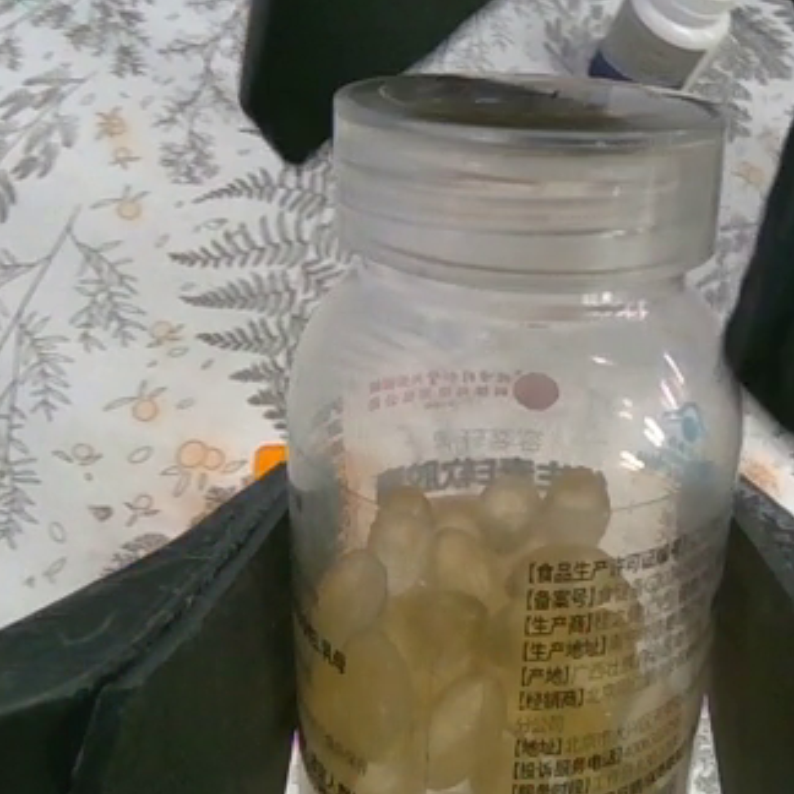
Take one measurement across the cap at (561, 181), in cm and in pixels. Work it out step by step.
Real span ≈ 3.6 cm
Opposite edges: (336, 181), (719, 181)
Span in pixels = 719 − 336 = 383 px
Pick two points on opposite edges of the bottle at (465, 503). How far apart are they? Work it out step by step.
Real span ≈ 4.5 cm
Opposite edges: (292, 503), (729, 503)
Span in pixels = 729 − 292 = 437 px
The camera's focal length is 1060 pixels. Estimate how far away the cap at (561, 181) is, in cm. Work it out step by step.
Depth = focal length × real span / span in pixels = 1060 × 3.6 / 383 = 10.0 cm
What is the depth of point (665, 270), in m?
0.100
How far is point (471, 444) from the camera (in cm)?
9.8
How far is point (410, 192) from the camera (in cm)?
9.4
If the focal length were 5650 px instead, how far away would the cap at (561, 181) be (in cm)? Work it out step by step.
Depth = focal length × real span / span in pixels = 5650 × 3.6 / 383 = 53.1 cm
